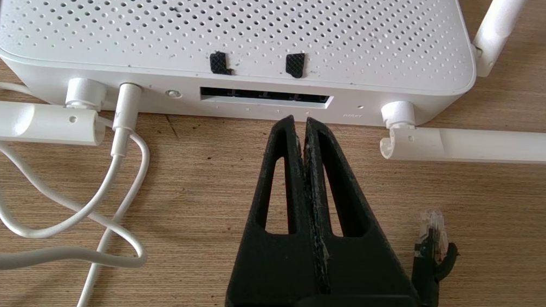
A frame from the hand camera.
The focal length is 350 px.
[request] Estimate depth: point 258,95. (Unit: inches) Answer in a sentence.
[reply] In camera coordinates, point 258,95 has a depth of 5.9 inches.
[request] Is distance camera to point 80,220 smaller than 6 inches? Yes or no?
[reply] yes
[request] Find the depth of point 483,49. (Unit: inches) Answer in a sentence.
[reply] Looking through the camera, point 483,49 is about 6.5 inches away.
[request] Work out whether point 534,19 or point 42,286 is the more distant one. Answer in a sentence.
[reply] Looking at point 534,19 and point 42,286, the one further back is point 534,19.
